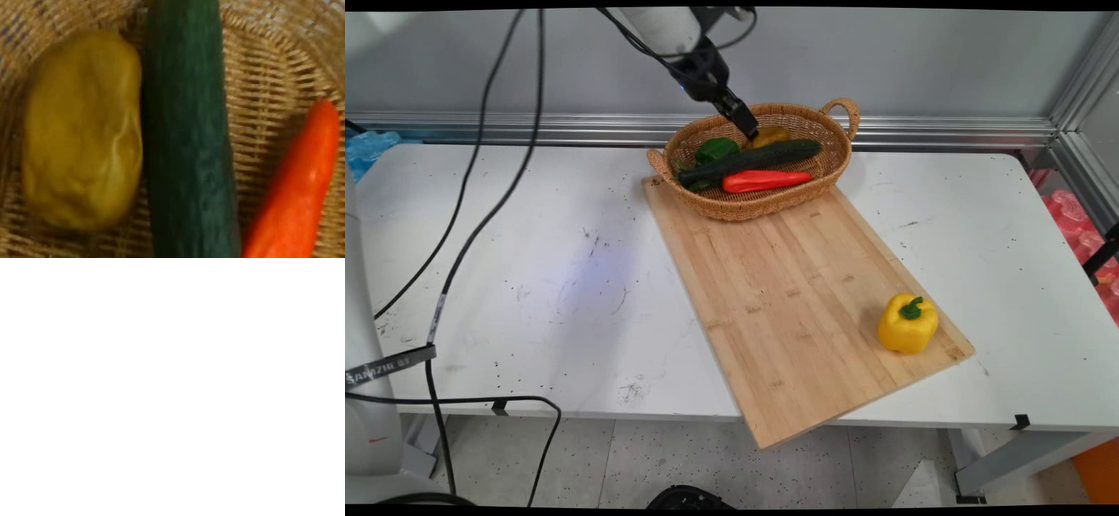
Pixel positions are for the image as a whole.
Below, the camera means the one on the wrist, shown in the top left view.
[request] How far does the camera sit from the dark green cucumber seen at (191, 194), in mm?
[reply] Looks like 264mm.
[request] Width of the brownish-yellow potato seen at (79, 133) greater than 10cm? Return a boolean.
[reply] False
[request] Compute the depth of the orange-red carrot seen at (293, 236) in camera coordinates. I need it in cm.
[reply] About 29.1cm from the camera.
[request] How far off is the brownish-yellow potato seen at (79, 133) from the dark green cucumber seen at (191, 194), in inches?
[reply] It comes to 2.1in.
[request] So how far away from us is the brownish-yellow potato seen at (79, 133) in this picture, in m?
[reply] 0.282m from the camera.
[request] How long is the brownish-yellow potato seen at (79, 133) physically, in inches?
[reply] It measures roughly 3.5in.
